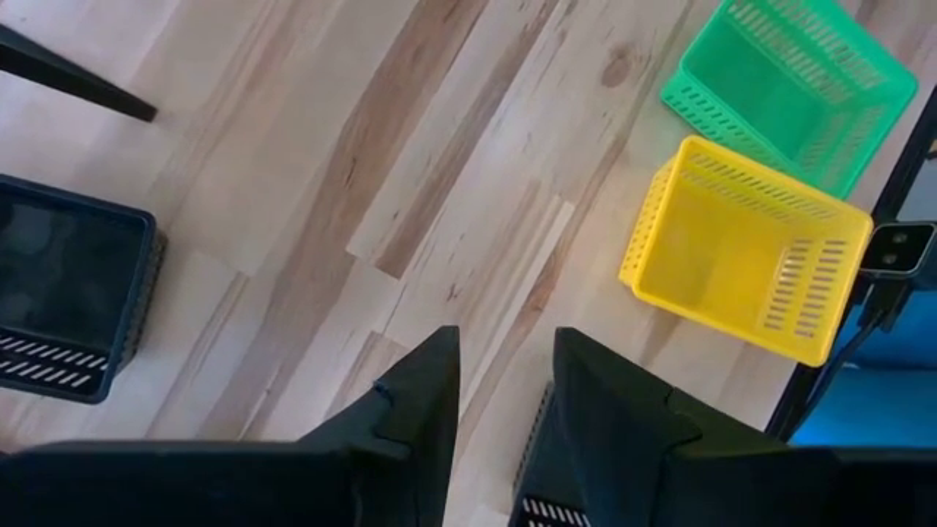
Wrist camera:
> What is the vertical displacement of the green basket located at (788, 87) from the gripper axis in the gripper's own frame (cm)?
up by 6.3 centimetres
> Give me the fingertip distance to the yellow basket located at (747, 246). [cm]
34.4 centimetres
> how far sideways is the black basket located at (82, 243) from the tool tip
[cm]
left by 26.8 centimetres
> Please estimate how far the black basket located at (82, 243) lies ahead of the gripper tips along its pointing axis. [cm]
19.9 centimetres
